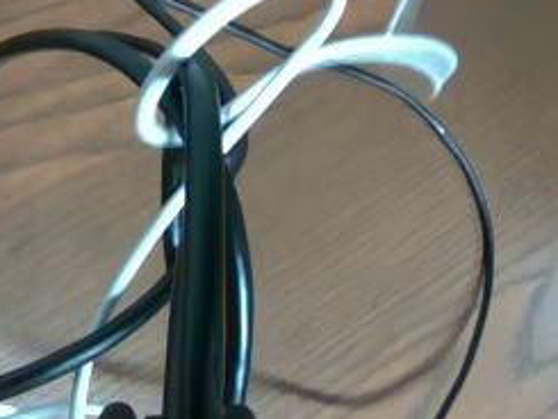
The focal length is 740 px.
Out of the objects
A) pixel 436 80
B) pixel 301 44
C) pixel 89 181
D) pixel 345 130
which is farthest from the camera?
pixel 436 80

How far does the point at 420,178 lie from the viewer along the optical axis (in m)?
0.42

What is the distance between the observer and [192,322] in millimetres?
91

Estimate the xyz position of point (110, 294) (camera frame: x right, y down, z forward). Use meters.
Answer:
(-0.073, 0.037, 0.313)

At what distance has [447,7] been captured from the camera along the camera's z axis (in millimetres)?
439

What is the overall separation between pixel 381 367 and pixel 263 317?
0.251 feet

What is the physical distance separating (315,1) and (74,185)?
164 millimetres

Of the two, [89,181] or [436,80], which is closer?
[89,181]

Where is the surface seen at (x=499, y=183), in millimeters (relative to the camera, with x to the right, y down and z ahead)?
(127, -16, 452)

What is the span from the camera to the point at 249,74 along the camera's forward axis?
0.36 metres

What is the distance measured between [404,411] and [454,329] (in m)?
0.06

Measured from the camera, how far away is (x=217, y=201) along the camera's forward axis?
0.332 ft

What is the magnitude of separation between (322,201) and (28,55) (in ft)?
0.53

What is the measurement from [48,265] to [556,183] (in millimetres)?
319

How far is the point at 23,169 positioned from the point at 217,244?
0.747 feet

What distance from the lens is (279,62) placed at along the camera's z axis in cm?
36.9

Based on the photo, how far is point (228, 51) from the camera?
13.96 inches

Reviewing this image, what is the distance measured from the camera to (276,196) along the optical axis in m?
0.37

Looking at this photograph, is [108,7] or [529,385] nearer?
[108,7]

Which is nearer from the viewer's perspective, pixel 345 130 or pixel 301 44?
pixel 301 44

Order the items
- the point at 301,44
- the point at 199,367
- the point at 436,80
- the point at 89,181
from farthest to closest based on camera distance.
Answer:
the point at 436,80, the point at 301,44, the point at 89,181, the point at 199,367

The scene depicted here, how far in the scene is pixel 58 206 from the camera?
1.011 ft

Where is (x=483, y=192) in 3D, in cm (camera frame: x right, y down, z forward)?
(11.6, -1.0, 44.5)
